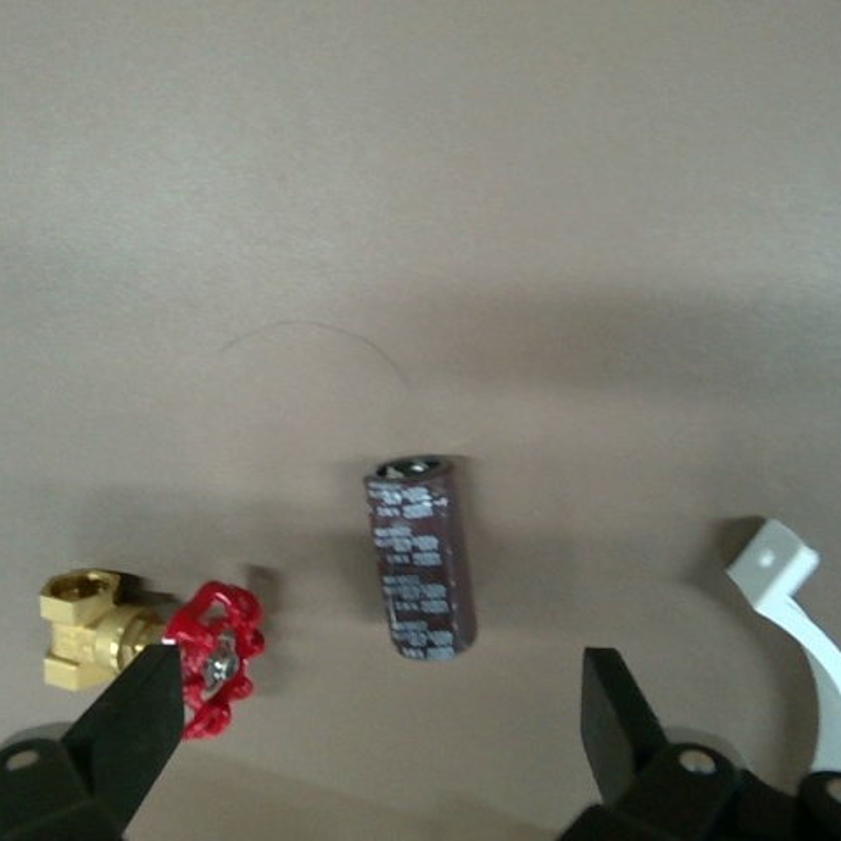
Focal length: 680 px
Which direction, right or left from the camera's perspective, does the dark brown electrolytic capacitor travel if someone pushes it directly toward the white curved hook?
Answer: right
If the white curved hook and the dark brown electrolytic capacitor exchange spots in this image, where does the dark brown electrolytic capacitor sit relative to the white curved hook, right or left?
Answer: right
